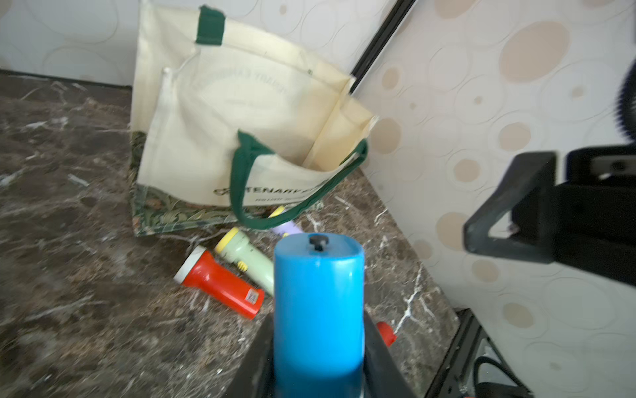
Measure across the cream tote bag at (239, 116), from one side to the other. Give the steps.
Real span ≈ 25.7 cm
Edges: (205, 205), (271, 34)
Apparent span = sqrt((271 - 205)^2 + (205 - 34)^2) = 183 px
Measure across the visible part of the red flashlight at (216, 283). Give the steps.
Real span ≈ 11.4 cm
Edges: (185, 261), (256, 312)
Apparent span = sqrt((256 - 185)^2 + (312 - 261)^2) = 87 px
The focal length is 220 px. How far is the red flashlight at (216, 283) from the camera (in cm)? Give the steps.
Depth = focal length * real span / apparent span = 220 * 11.4 / 87 = 28.8 cm
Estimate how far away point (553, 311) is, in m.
0.50
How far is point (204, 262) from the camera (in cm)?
29.1
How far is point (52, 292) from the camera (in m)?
0.24
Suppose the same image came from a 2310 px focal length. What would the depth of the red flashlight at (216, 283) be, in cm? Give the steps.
Depth = focal length * real span / apparent span = 2310 * 11.4 / 87 = 302.7 cm
